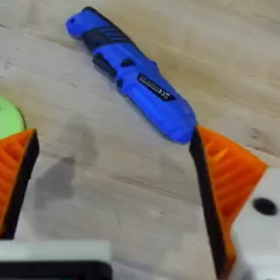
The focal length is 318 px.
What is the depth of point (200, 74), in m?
0.423
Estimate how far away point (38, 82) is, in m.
0.391
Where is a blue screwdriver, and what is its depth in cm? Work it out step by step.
Pixel: (130, 77)
Edges: (118, 90), (150, 60)
Size in the image = √((150 − 118)² + (90 − 60)²) = 44 px
Physical size ≈ 5.2 cm
Depth = focal length × physical size / size in the image = 318 × 5.2 / 44 = 37.6 cm
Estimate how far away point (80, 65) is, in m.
0.403
